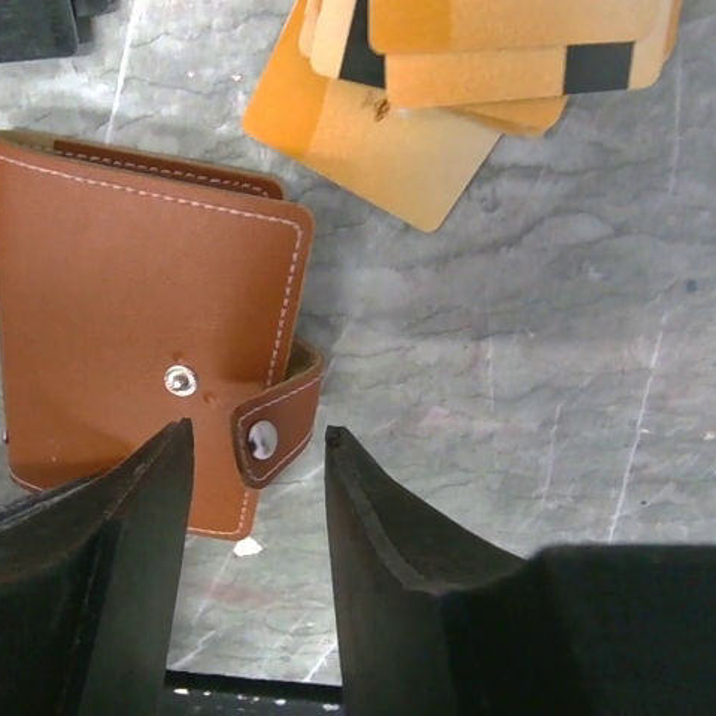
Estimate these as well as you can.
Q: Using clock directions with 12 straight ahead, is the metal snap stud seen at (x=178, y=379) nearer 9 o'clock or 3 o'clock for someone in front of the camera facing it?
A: 3 o'clock.
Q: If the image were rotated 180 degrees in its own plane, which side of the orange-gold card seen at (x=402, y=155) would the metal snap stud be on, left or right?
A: Right.
